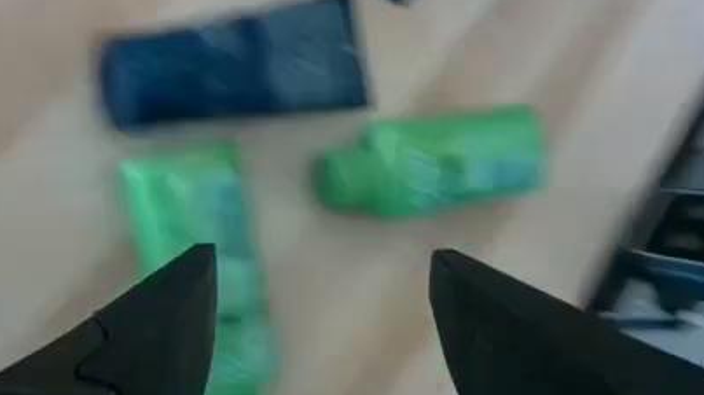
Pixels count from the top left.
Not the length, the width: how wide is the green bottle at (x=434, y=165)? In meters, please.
0.034 meters
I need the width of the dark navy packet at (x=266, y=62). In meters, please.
0.030 meters
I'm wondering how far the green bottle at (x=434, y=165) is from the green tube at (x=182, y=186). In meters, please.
0.093 meters
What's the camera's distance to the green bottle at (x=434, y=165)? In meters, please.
0.202 meters
